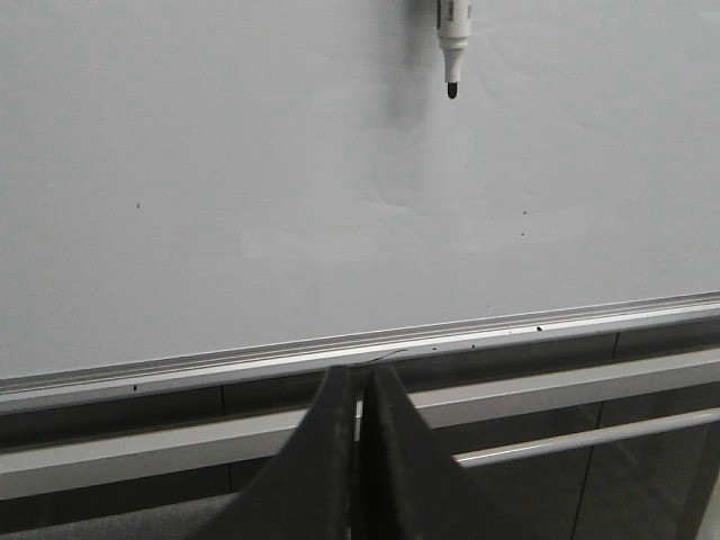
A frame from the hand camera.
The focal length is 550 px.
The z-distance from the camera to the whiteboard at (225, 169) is 26.4 cm.
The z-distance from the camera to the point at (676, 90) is 30.6 cm.
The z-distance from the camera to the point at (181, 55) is 24.1 cm.
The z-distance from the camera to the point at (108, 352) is 28.7 cm.
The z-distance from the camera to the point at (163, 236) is 27.0 cm.
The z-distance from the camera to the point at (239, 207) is 27.3 cm.
